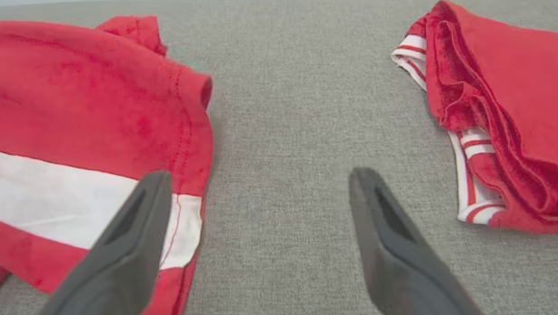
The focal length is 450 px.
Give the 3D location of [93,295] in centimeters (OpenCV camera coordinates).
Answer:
(-3.1, 2.3, 7.2)

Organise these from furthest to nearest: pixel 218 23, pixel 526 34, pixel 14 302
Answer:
pixel 218 23
pixel 526 34
pixel 14 302

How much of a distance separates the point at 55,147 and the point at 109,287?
16.2 cm

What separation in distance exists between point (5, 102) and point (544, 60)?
11.64 inches

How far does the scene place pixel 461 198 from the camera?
22.3 centimetres

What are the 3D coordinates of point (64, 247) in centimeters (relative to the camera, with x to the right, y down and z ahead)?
(-9.3, 3.9, 18.8)

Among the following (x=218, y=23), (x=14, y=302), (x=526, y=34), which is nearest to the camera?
(x=14, y=302)

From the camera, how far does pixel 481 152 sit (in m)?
0.234

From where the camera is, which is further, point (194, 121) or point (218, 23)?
point (218, 23)

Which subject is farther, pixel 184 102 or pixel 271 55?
pixel 271 55

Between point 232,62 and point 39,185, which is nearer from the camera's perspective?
point 39,185

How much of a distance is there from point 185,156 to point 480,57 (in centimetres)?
17.5

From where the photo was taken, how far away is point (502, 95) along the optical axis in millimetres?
237

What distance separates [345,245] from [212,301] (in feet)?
0.219

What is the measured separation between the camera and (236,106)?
283mm

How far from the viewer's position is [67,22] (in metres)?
0.388

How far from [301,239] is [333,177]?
4.4cm

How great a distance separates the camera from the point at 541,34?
289 millimetres

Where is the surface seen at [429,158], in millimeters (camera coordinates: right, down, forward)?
(83, 1, 248)

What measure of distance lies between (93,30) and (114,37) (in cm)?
1.4

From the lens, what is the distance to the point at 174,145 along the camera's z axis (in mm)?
222

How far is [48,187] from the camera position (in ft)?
0.656

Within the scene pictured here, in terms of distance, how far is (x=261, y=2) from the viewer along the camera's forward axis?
0.424 m
